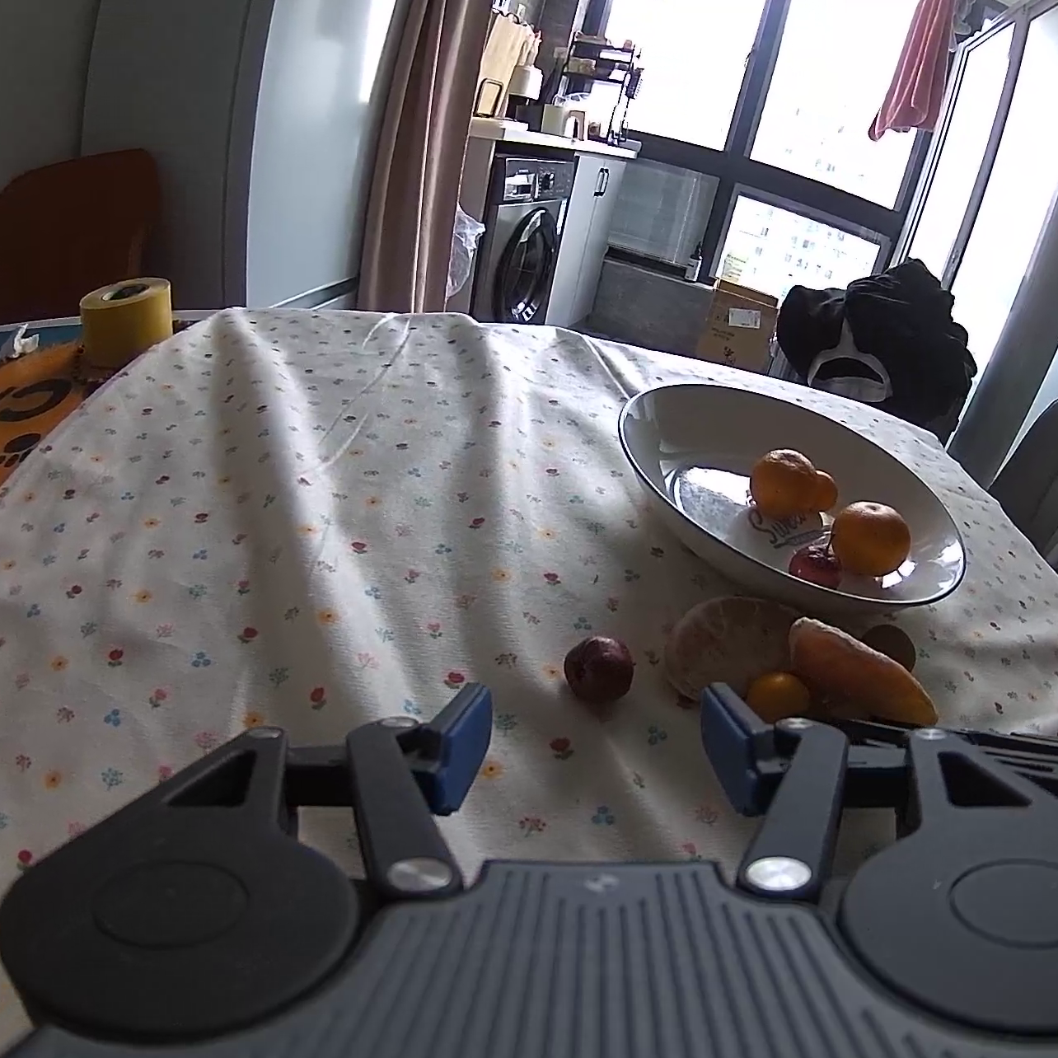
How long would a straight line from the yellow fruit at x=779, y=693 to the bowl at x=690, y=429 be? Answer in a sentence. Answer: Taking depth into account, the yellow fruit at x=779, y=693 and the bowl are 19.7 centimetres apart.
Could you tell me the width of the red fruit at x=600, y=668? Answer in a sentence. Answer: To grasp the red fruit at x=600, y=668, the gripper must open about 2.5 centimetres.
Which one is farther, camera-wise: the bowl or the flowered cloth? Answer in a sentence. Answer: Of the bowl and the flowered cloth, the one with the larger depth is the bowl.
